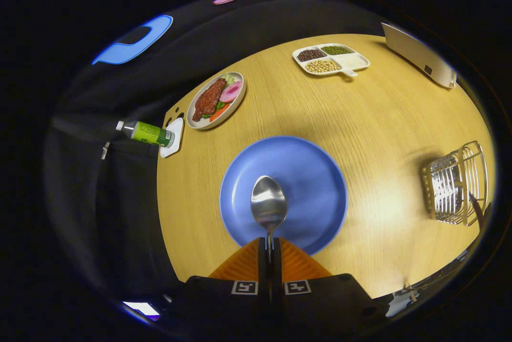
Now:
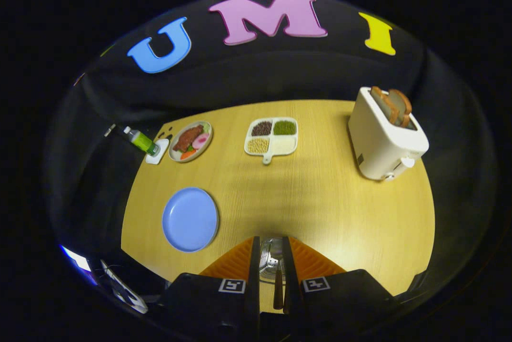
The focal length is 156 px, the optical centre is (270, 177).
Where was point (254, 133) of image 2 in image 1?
[304, 59]
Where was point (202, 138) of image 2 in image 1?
[232, 88]
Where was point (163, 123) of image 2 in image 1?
[165, 112]
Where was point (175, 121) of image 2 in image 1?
[179, 101]
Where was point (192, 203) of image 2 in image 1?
[269, 166]
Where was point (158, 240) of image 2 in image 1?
[227, 252]
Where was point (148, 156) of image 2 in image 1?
[162, 149]
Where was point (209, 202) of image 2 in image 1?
[305, 150]
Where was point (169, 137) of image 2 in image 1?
[180, 116]
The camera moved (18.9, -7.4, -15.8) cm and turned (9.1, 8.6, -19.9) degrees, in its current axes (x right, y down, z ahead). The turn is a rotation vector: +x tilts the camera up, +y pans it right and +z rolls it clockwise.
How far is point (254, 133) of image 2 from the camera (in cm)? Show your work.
Same point in image 1: (304, 59)
Lens distortion: too large to triangulate
Depth ≈ 48.7 cm
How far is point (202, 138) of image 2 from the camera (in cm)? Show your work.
Same point in image 1: (232, 88)
Lens distortion: too large to triangulate
Depth ≈ 53.1 cm
